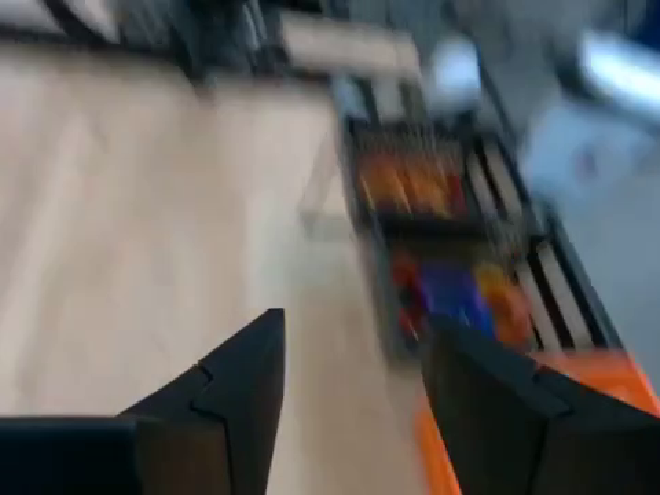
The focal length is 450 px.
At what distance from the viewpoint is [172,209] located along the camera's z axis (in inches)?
19.68

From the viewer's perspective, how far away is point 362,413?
431 mm

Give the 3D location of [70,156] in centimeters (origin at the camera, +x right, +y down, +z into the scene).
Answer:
(-30.3, -10.7, 50.2)

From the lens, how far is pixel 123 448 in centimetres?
3.4

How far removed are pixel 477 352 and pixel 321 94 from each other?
654mm

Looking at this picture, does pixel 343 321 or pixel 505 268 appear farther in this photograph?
pixel 343 321

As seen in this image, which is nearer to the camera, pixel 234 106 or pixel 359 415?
pixel 359 415

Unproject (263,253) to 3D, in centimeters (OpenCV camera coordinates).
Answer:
(-7.6, 0.7, 50.0)

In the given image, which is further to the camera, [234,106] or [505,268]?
[234,106]

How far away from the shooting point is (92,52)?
1.975 feet

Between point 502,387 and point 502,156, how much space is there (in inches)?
16.81

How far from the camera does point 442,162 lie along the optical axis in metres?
0.44

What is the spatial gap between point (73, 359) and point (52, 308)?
0.06 meters

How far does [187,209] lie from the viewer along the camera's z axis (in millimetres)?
505

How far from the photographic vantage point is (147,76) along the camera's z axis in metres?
0.61

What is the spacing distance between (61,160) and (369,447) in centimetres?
45.8

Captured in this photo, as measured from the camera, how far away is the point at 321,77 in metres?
0.69

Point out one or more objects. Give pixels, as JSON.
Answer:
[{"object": "orange bin", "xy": [613, 378]}]
